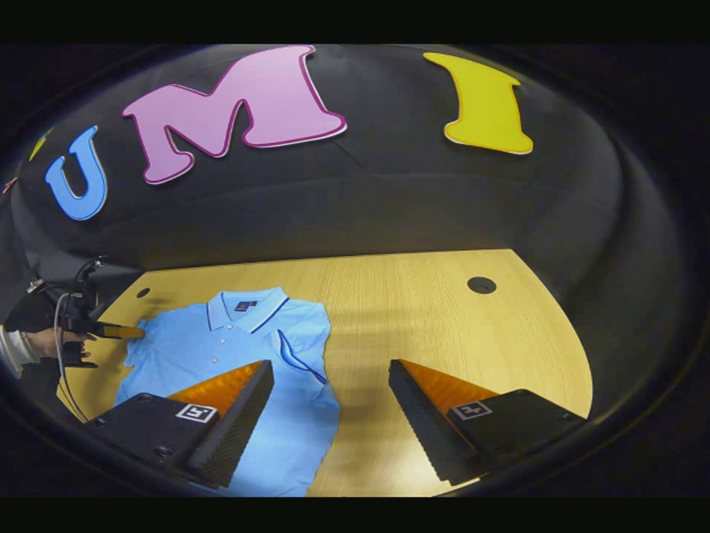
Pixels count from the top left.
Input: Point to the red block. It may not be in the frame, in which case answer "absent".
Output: absent
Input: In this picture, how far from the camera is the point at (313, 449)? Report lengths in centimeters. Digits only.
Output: 16.7
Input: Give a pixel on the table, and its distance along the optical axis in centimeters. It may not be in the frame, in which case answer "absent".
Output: (445, 326), 32.8 cm
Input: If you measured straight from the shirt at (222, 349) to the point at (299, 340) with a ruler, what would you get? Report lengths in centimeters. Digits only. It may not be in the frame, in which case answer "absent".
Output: 13.6
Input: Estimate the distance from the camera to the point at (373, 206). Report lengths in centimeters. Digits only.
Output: 41.6
